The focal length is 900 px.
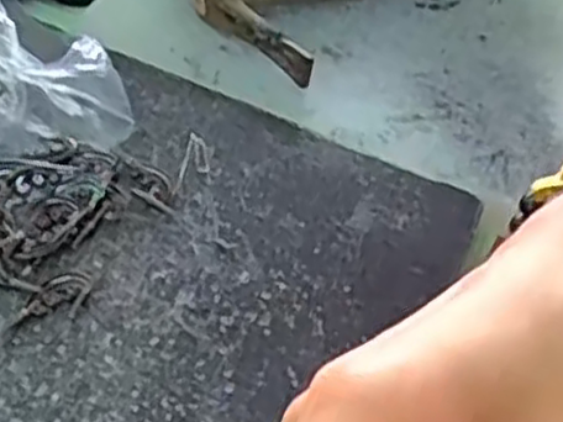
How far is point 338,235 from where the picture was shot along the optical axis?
437 millimetres

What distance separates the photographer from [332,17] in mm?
536

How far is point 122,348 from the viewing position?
391 mm

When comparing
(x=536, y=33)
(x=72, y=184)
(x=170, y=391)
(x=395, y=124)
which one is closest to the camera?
(x=170, y=391)

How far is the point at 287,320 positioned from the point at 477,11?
0.263 meters

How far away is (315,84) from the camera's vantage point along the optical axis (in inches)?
19.64

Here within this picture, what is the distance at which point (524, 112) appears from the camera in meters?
0.508

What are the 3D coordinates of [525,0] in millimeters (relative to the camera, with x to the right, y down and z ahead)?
(161, -139, 581)

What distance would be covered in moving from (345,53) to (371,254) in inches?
5.71

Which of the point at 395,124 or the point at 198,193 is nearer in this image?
the point at 198,193

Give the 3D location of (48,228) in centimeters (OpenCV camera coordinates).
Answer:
(-10.6, 0.8, 41.8)

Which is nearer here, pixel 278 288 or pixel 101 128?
pixel 278 288

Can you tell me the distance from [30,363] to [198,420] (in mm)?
74

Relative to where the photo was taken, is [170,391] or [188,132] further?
[188,132]

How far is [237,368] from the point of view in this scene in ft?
1.277

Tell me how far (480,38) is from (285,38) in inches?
5.23

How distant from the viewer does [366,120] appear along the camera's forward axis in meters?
0.489

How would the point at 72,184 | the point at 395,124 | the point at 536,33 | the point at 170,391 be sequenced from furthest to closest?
the point at 536,33 > the point at 395,124 > the point at 72,184 > the point at 170,391

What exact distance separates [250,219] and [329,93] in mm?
99

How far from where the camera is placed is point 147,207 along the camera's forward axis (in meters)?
0.437

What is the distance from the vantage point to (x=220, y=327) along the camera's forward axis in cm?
40.1

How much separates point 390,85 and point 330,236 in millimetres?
118

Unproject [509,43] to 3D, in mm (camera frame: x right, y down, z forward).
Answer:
(142, -104, 549)
